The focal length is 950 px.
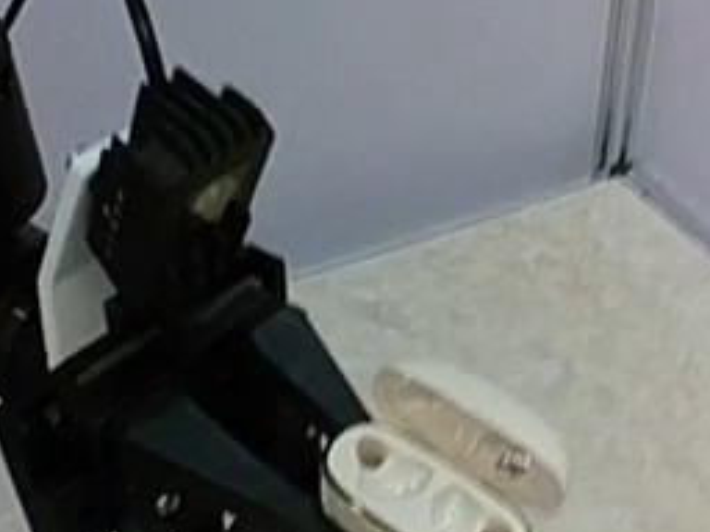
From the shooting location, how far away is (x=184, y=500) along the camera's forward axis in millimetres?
237

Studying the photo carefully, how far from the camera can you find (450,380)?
213mm

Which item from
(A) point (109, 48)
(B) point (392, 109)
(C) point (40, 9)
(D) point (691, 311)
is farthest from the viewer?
(B) point (392, 109)

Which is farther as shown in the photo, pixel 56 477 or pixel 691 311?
pixel 691 311

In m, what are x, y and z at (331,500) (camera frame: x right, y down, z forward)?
(-0.006, 0.055, 0.218)

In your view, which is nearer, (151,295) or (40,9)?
(151,295)

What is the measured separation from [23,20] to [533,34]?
0.448 m

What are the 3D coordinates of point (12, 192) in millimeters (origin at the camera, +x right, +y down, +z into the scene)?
(-105, -21, 278)

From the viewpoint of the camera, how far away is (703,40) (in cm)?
77.7

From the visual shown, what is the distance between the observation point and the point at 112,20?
2.123ft

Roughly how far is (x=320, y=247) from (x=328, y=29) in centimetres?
21.1

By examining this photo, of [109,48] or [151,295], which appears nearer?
[151,295]

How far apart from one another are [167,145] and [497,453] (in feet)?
0.325

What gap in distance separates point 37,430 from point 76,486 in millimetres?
19

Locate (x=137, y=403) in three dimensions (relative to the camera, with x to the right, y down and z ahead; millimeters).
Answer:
(-54, 35, 233)

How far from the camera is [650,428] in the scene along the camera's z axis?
65.3 cm

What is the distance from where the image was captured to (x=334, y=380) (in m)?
0.250

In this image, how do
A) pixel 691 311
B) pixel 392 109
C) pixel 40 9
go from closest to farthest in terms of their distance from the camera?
pixel 40 9
pixel 691 311
pixel 392 109

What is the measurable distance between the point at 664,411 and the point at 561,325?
11.5 cm

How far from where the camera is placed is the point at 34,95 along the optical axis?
25.78 inches

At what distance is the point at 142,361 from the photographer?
0.246m

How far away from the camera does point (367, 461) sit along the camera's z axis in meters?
0.223

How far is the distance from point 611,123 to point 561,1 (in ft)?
0.510
